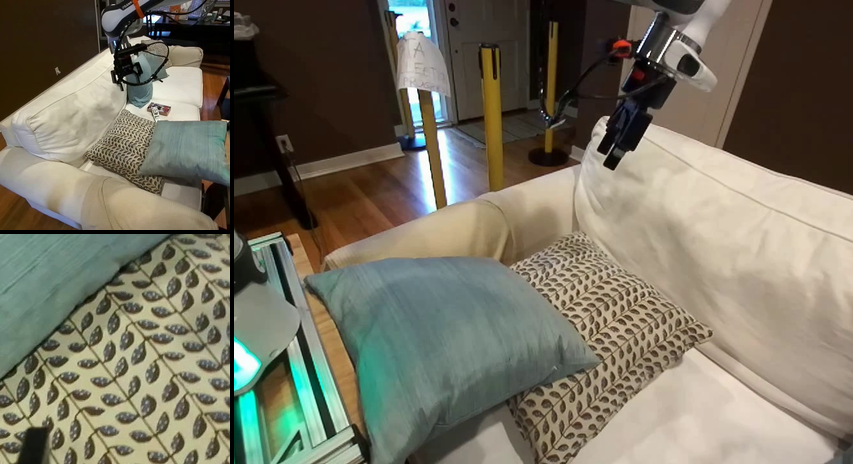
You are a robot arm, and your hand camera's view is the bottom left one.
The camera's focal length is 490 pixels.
> Where along the depth axis is the spot at (181, 381), counting from the camera?
43.7 cm
> Report the depth value at the spot at (207, 399).
43.2 cm
> depth from camera for the spot at (180, 304)
46.5 cm
> closest to cam between the spot at (115, 293) and the spot at (33, 261)?
The spot at (33, 261)
> Depth to the spot at (116, 393), please.
44.0 cm
> Can you tell how far the spot at (218, 387) is from the camera?
43.6 cm
